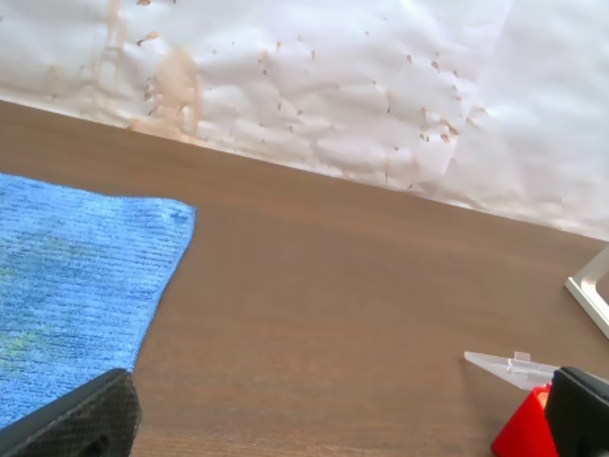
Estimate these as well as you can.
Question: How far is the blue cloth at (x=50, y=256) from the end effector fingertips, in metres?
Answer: About 0.318 m from the blue cloth.

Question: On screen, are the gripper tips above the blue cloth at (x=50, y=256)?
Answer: No.

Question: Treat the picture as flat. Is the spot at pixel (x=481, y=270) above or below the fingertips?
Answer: In the picture, the spot at pixel (x=481, y=270) is above the fingertips.

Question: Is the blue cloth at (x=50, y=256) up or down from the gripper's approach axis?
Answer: Shift down.

